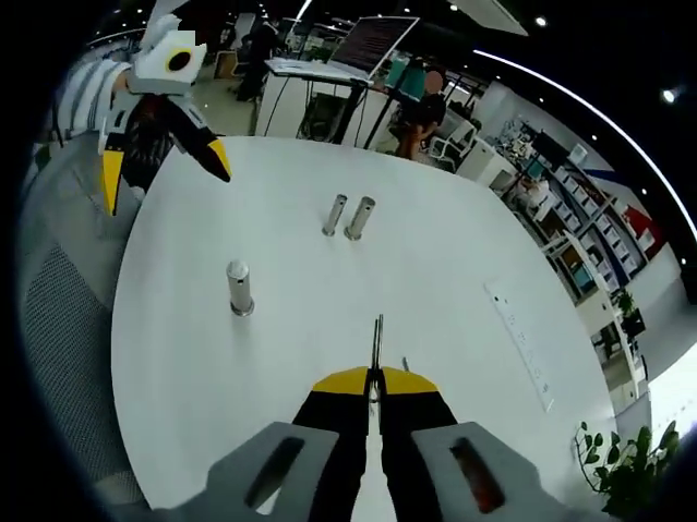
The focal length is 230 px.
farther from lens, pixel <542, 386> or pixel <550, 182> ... Pixel <550, 182>
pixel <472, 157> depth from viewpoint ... 2798 mm
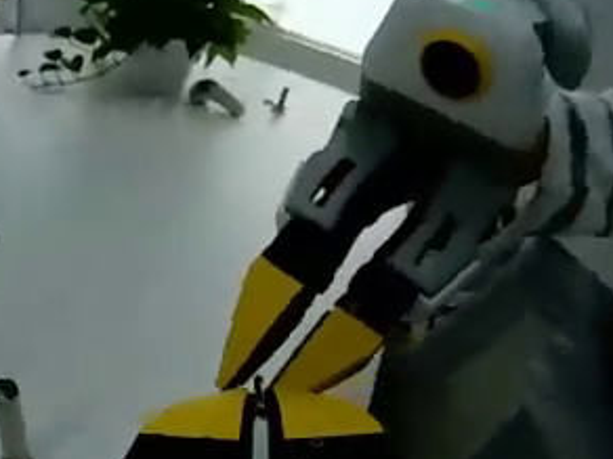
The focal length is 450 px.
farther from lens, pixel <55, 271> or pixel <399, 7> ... Pixel <55, 271>
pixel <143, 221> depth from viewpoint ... 422 mm
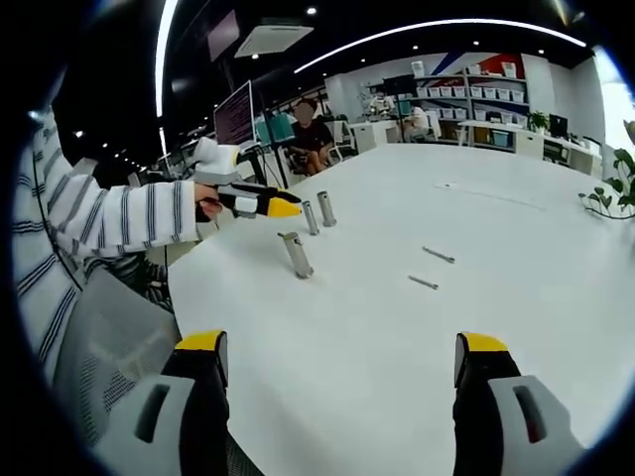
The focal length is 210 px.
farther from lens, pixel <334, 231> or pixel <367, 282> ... Pixel <334, 231>
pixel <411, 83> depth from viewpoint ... 2803 mm
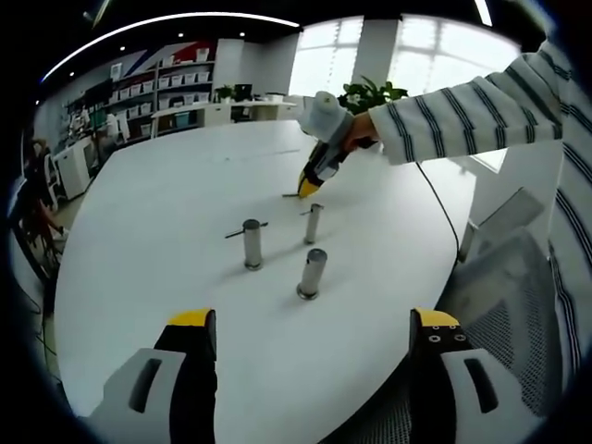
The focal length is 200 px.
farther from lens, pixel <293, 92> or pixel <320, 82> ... Pixel <293, 92>
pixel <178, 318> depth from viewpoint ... 84 mm
